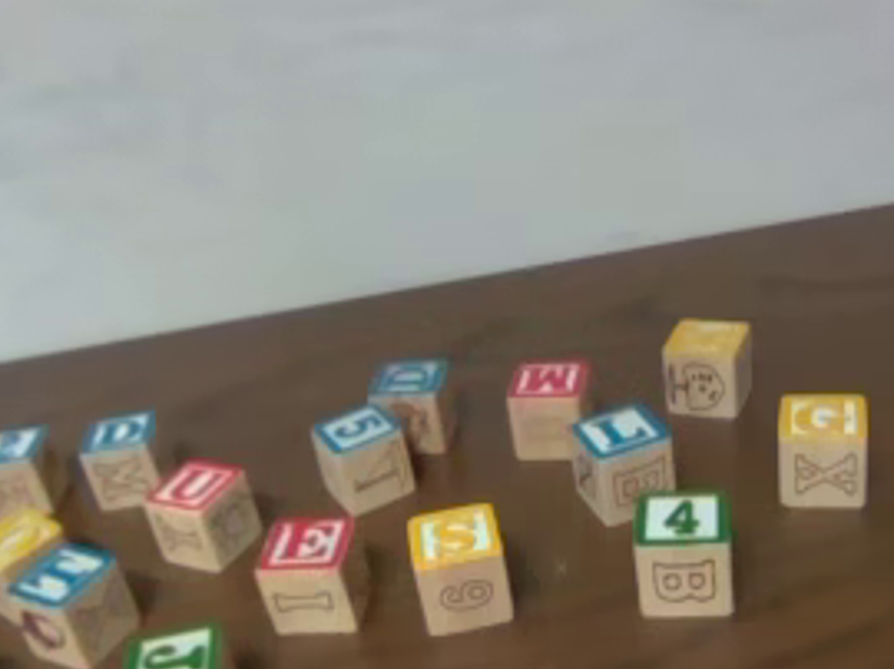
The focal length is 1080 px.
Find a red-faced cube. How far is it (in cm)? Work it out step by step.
Location: (316, 574)
Opposite edges: (307, 522), (315, 631)
Span in the image = √((315 - 307)² + (631 - 522)²) = 109 px
True span ≈ 3.8 cm
Distance from the camera = focal length × true span / span in the image = 1080 × 3.8 / 109 = 37.7 cm
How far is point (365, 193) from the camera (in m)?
0.59
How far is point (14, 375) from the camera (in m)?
0.61
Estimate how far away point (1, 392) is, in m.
0.60
